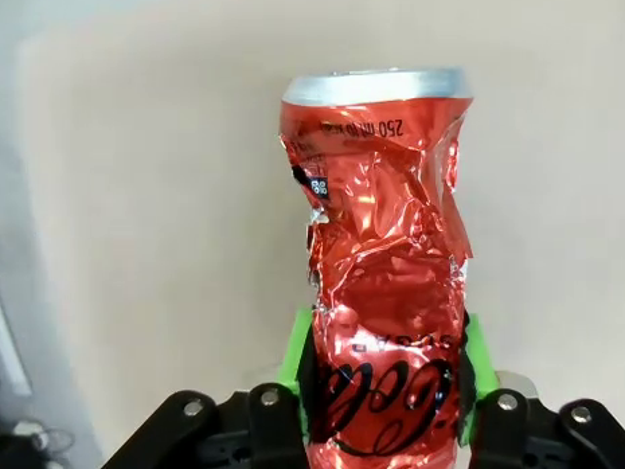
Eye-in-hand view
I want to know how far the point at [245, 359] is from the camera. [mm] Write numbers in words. Two hundred eighteen millimetres.
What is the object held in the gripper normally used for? It is normally used to hold a drink.
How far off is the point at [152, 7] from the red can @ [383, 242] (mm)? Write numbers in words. One hundred forty-five millimetres.
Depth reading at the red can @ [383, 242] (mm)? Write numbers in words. One hundred twenty-four millimetres.
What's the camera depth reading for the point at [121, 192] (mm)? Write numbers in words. Two hundred five millimetres.
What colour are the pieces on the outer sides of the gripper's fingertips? Bright green.
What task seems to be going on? The gripper seems to be picking up or holding a crushed drink can.
